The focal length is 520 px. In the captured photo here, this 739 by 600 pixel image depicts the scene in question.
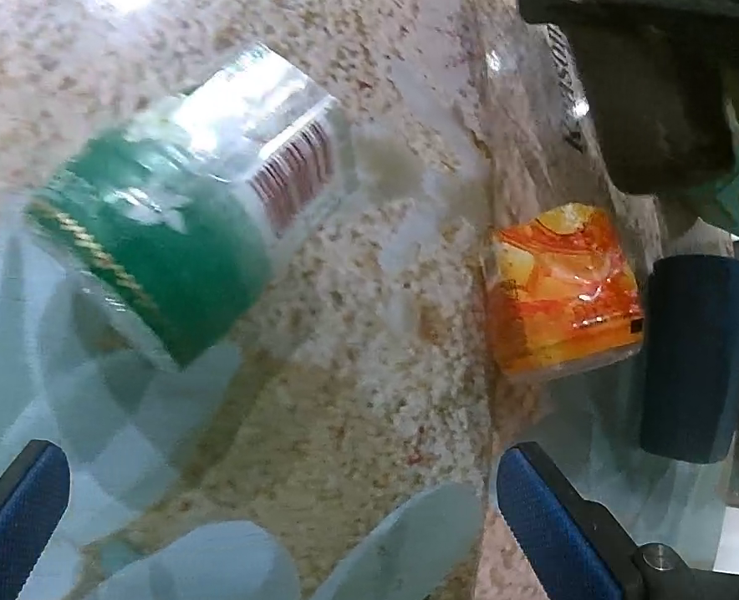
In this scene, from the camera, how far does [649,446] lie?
0.268m

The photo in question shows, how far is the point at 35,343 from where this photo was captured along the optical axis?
0.135m

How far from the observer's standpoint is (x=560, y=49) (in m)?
0.281

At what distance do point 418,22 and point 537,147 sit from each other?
8.8 centimetres

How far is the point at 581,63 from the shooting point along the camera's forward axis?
198 mm

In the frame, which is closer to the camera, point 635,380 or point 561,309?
point 561,309

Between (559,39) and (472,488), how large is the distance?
0.878 feet

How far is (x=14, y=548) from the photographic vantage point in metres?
0.069

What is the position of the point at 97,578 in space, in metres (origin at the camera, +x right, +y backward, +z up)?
(-0.086, -0.134, -0.094)

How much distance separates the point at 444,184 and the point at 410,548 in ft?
0.502

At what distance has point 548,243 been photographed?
179 mm

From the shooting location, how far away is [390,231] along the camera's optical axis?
0.661 feet

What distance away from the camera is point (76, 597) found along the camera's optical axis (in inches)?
5.09

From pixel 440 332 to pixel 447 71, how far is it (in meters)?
0.125

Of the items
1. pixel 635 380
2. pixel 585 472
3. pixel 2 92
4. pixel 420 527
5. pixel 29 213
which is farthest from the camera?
pixel 635 380

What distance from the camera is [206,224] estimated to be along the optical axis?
10.5 cm

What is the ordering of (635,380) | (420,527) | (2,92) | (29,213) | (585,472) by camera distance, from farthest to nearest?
1. (635,380)
2. (585,472)
3. (420,527)
4. (2,92)
5. (29,213)

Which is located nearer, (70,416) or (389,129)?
(70,416)

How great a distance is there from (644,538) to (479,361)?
0.662 ft

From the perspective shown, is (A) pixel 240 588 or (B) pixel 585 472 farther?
(B) pixel 585 472

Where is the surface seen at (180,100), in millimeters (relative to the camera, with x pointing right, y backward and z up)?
(-44, -110, 48)

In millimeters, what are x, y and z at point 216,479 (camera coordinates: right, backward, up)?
(-50, -159, -60)

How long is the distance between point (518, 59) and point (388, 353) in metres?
0.184
